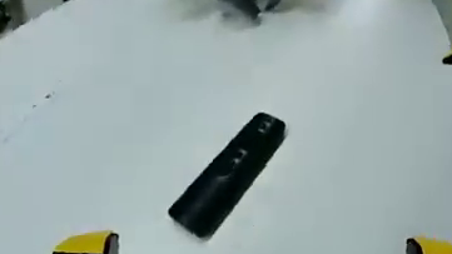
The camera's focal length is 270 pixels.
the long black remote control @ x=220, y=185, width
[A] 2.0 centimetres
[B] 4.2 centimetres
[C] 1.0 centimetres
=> [B]
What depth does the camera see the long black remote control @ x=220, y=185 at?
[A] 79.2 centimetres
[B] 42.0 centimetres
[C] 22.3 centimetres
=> [C]
